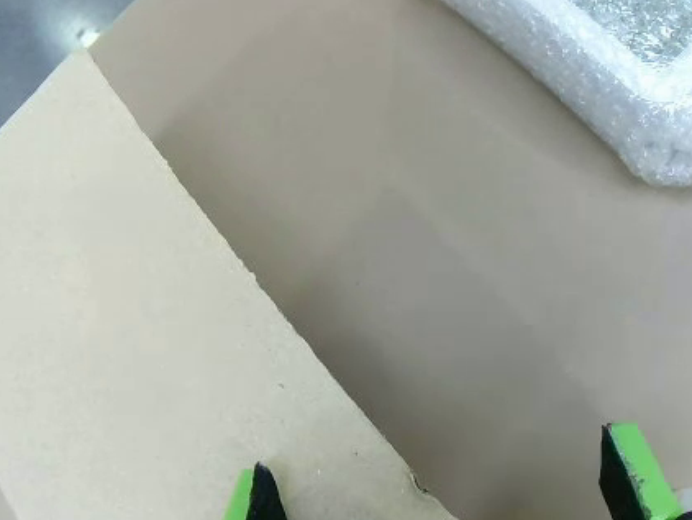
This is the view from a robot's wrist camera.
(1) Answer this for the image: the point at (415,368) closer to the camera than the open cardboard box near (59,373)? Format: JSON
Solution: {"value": false}
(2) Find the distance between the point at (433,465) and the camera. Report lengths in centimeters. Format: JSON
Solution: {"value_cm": 23.8}
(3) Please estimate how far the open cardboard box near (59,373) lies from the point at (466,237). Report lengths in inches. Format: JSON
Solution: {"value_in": 6.6}
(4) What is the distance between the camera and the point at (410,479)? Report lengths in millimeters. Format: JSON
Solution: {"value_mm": 136}
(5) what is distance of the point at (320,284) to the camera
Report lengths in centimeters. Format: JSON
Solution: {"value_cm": 26.3}
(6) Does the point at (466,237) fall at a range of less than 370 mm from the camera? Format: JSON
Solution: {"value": true}
